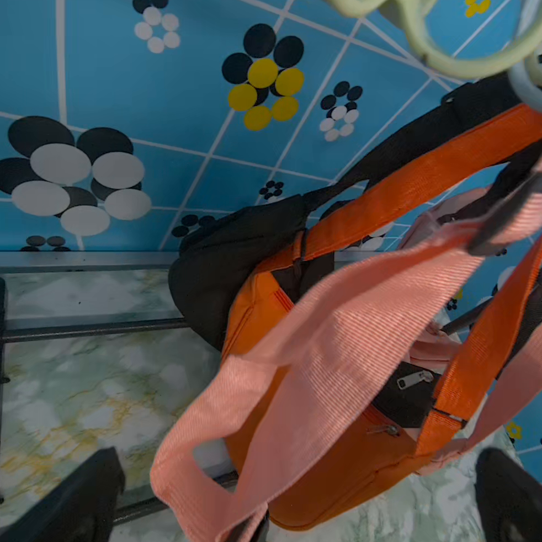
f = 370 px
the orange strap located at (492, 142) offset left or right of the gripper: 11.8cm right.
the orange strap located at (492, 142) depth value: 21.8cm.
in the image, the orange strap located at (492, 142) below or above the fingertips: Above.
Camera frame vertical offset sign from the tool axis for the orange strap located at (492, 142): Up.
